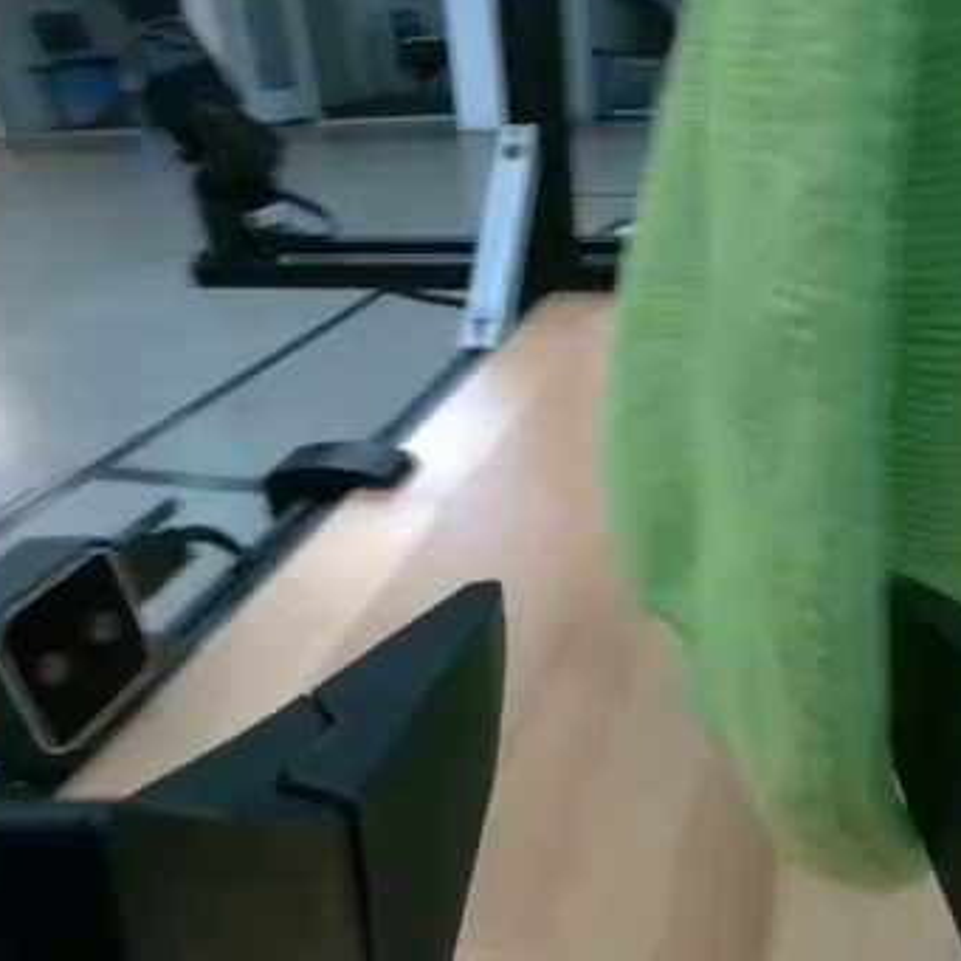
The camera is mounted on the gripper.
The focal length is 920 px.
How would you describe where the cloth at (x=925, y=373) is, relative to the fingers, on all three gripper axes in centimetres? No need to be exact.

right by 3, then up by 3, then forward by 1

